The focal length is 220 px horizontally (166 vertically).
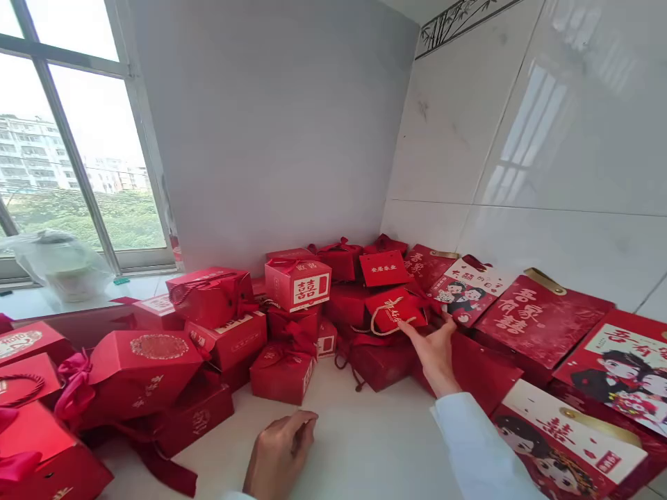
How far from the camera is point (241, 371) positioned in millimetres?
387

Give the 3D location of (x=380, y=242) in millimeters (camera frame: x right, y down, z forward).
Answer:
(139, -29, 655)

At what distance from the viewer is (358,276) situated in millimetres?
512

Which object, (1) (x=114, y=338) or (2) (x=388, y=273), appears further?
(2) (x=388, y=273)

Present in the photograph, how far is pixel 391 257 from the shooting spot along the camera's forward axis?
0.48m

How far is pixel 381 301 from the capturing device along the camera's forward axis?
0.43 metres

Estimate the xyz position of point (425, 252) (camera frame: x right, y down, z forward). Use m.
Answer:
(0.222, 0.009, 0.538)

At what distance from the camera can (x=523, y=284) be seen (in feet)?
1.27

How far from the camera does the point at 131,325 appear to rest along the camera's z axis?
0.42m

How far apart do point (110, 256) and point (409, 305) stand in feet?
2.25

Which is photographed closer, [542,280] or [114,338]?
[114,338]

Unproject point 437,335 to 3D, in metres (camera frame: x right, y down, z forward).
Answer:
(0.169, 0.186, 0.359)

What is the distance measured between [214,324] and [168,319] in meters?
0.08

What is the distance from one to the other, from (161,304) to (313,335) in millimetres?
285

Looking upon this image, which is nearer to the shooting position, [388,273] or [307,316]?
[307,316]

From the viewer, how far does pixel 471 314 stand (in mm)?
410

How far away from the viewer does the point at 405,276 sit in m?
0.47

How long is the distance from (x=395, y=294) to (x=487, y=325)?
171 mm

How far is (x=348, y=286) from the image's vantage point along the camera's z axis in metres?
0.53

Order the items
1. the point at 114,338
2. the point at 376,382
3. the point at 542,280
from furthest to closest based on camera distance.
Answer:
the point at 376,382
the point at 542,280
the point at 114,338

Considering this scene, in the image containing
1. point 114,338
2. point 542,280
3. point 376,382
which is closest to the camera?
point 114,338

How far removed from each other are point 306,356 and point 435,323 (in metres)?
0.26

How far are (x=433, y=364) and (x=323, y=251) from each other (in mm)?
347
